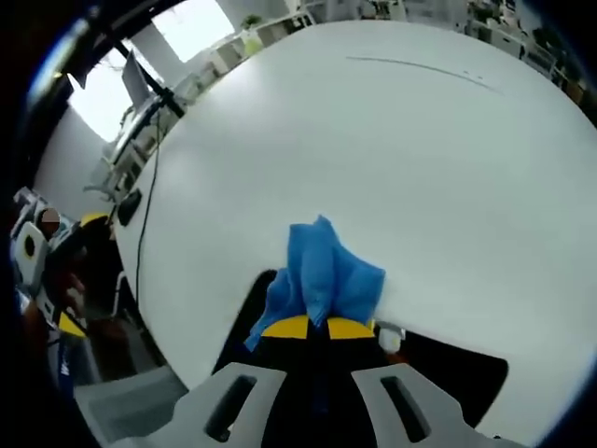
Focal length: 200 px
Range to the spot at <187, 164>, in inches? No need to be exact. 11
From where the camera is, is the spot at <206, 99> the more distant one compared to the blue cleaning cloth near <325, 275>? Yes.
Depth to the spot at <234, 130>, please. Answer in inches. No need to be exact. 11
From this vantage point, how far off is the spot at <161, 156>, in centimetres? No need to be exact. 37
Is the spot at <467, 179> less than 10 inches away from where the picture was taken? Yes.
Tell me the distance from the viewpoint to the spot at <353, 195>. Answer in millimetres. 166
